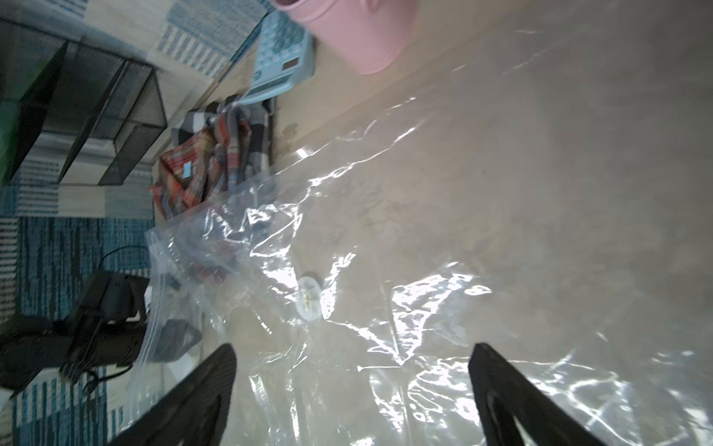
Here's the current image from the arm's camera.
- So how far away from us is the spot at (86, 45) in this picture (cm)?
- About 42.6 cm.
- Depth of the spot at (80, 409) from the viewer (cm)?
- About 58.8 cm.
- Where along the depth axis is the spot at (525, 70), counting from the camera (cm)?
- About 20.3 cm.
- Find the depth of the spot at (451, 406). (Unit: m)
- About 0.232 m.
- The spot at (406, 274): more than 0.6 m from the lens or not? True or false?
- False.
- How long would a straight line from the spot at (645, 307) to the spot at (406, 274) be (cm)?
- About 16.7 cm.
